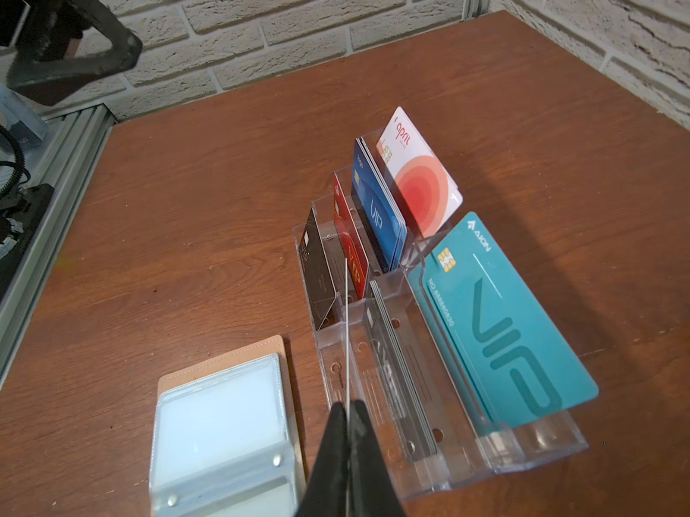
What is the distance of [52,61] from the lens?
0.510ft

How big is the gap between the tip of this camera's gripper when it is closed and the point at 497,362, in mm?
76

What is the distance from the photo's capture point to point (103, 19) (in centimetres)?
15.3

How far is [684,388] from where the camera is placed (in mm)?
187

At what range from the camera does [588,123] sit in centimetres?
32.4

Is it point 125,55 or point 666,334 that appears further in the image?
point 666,334

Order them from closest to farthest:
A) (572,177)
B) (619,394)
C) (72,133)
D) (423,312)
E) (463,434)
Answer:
(463,434) → (423,312) → (619,394) → (572,177) → (72,133)

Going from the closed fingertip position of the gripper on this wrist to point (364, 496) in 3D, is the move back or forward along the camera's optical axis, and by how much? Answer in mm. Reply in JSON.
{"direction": "back", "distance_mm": 36}

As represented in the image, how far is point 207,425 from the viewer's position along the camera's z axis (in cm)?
21.0

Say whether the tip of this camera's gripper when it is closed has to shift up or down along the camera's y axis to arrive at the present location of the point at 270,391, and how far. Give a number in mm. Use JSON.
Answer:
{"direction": "down", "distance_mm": 42}

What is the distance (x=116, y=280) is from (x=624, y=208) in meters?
0.508

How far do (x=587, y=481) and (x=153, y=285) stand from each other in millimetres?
378

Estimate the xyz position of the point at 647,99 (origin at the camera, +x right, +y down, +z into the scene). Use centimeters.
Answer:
(35.2, -17.3, 33.0)

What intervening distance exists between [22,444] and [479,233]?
0.374 metres

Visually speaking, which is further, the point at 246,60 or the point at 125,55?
the point at 246,60

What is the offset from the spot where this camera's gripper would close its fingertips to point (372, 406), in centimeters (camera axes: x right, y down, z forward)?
(2.0, 4.8, 10.9)

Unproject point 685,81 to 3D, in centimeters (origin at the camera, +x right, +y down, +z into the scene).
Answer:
(35.4, -17.3, 29.5)

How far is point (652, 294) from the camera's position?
0.219 metres

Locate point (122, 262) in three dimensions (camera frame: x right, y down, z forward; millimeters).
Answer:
(-249, 4, 328)

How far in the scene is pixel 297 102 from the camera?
17.59 inches

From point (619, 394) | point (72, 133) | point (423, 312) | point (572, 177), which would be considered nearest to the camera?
point (423, 312)

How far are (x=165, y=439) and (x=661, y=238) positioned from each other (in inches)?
16.42

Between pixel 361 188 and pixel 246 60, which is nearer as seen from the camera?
pixel 361 188

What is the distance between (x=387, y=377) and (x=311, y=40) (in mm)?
595

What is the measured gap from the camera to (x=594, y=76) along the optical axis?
1.196ft

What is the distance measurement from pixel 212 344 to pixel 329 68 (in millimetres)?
450

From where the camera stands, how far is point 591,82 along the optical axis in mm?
360
